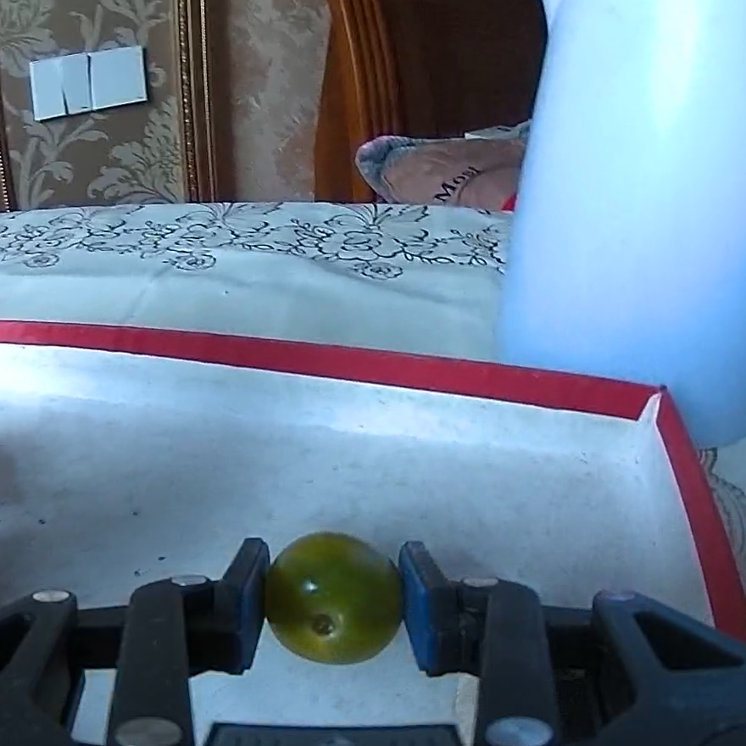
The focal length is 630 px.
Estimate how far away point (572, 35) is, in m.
0.215
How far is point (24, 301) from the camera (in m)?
0.363
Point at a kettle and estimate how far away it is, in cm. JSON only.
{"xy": [682, 160], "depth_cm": 20.3}
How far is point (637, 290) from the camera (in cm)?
23.1
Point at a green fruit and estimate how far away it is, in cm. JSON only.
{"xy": [333, 597], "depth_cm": 12.3}
